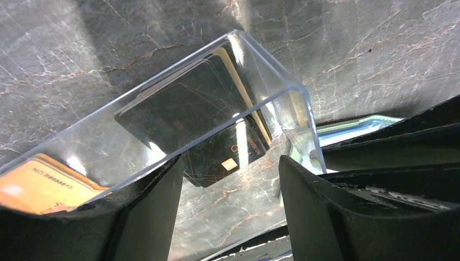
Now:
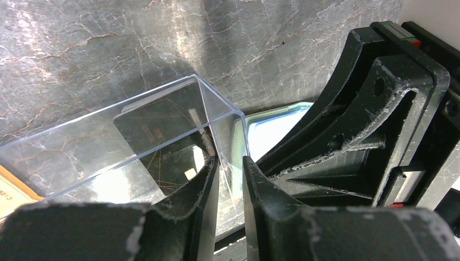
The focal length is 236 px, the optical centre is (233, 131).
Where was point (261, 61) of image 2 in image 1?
[338, 71]
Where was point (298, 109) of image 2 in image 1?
[370, 123]
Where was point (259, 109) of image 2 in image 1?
[325, 122]
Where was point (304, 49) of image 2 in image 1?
[393, 57]
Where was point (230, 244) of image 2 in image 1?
[268, 241]
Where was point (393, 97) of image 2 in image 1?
out of view
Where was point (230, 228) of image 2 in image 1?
[270, 229]
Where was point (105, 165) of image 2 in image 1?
hidden
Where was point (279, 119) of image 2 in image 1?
[346, 135]
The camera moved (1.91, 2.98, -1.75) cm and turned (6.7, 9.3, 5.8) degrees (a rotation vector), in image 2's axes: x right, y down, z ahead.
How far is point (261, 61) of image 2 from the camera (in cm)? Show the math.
Same point in image 1: (338, 71)
Lens distortion: small
Without the rotation = (338, 71) rotated by (-6.7, -9.3, -5.8) degrees = (288, 94)
Parallax in y = 94 - 61 = 33 px
Pixels from centre = 94 - 131 = -37 px
Depth = (focal length · move down - pixels from centre · move ahead) / parallax = (236 · 2.98 - (-37) · (-1.75)) / 33 = (703.28 - 64.75) / 33 = 638.53 / 33 = 19.3 cm
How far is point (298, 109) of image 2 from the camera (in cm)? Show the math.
Same point in image 1: (370, 123)
Lens distortion: small
Without the rotation = (370, 123) rotated by (-6.7, -9.3, -5.8) degrees = (323, 139)
Parallax in y = 139 - 109 = 30 px
Pixels from centre = 139 - 131 = 8 px
Depth = (focal length · move down - pixels from centre · move ahead) / parallax = (236 · 2.98 - 8 · (-1.75)) / 30 = (703.28 - (-14)) / 30 = 717.28 / 30 = 23.9 cm
